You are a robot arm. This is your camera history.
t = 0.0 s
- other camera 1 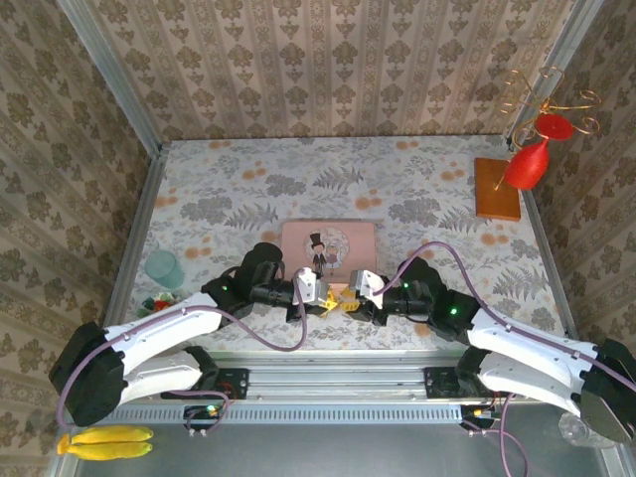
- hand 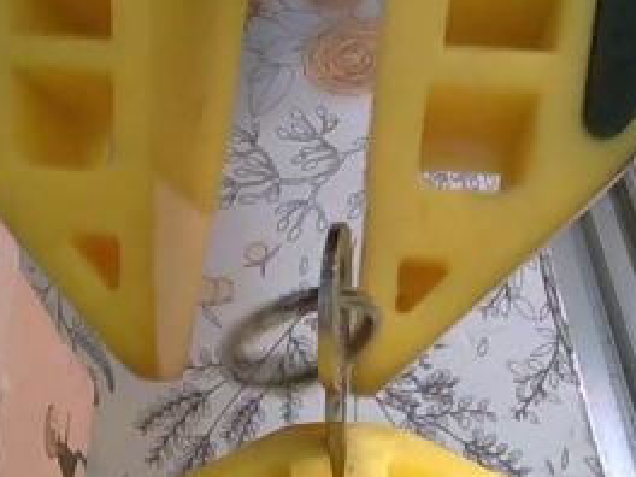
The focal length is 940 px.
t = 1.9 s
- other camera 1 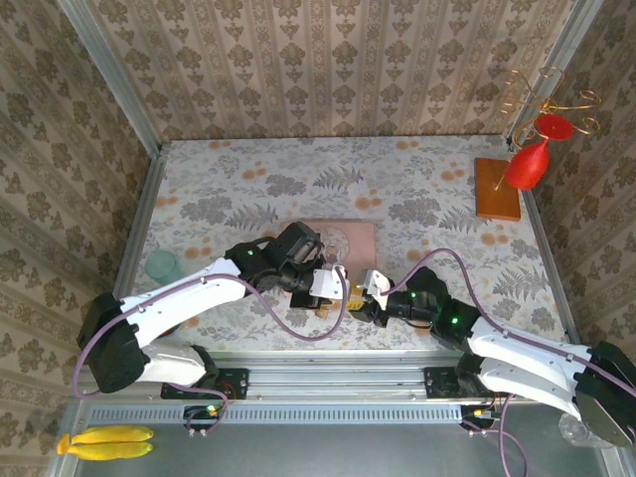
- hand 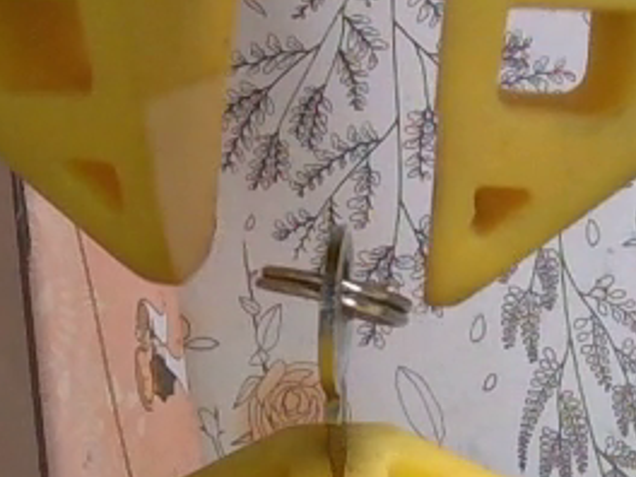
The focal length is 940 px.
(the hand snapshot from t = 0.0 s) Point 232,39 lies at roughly 12.8 cm from the camera.
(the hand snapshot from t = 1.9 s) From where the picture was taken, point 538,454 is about 23.0 cm away.
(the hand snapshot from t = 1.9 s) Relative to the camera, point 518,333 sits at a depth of 23.3 cm.
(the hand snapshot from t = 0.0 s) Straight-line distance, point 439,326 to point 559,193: 1.8 cm.
